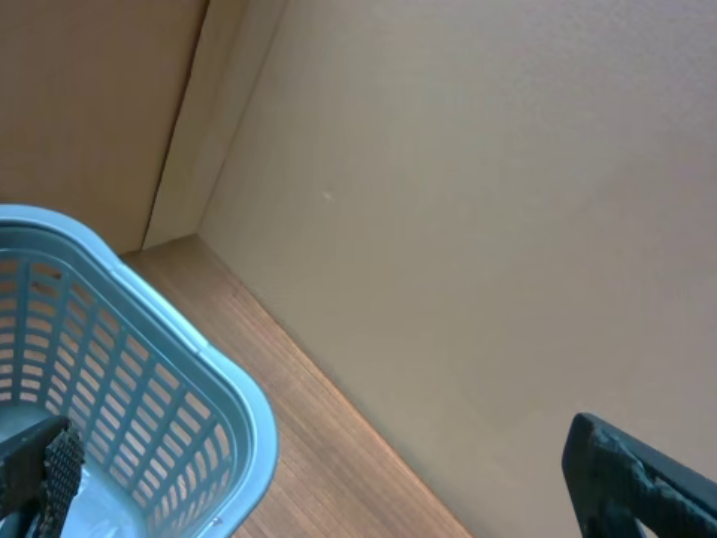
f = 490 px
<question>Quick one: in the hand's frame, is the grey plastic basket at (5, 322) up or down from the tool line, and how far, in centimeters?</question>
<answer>16.2 down</answer>
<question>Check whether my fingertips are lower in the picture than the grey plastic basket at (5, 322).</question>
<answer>yes</answer>
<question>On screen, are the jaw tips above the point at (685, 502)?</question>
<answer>yes</answer>
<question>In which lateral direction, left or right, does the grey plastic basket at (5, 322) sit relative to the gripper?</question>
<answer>left</answer>
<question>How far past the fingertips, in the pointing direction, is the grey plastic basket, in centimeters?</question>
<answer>29.9</answer>
